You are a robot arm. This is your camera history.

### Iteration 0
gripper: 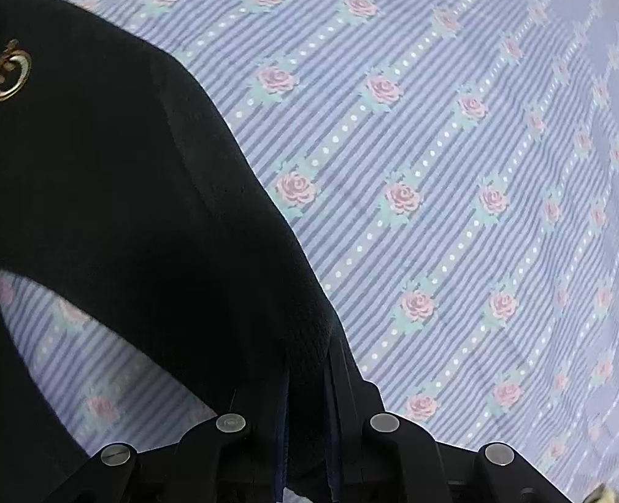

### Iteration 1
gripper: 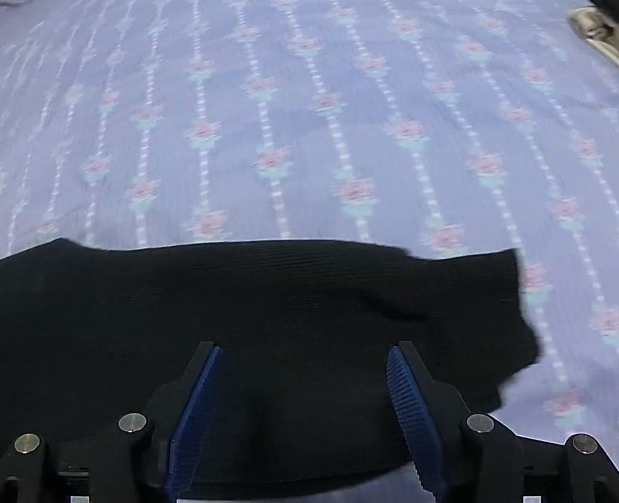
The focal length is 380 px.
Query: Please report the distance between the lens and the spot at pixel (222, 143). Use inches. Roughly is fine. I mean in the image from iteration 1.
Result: ~11 in
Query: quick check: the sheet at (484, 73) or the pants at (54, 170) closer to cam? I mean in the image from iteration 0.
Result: The pants
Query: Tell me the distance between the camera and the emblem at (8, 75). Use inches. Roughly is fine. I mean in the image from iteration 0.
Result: ~6 in
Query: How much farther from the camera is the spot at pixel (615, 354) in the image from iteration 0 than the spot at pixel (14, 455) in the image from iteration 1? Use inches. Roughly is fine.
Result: 8 in
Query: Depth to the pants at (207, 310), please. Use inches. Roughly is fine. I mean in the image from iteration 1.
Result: ~8 in
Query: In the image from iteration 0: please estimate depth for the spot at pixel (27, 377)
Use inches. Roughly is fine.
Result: ~7 in
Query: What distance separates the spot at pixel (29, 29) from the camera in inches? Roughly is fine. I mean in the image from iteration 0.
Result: ~6 in
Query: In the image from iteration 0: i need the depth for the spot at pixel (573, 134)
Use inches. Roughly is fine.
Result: ~10 in
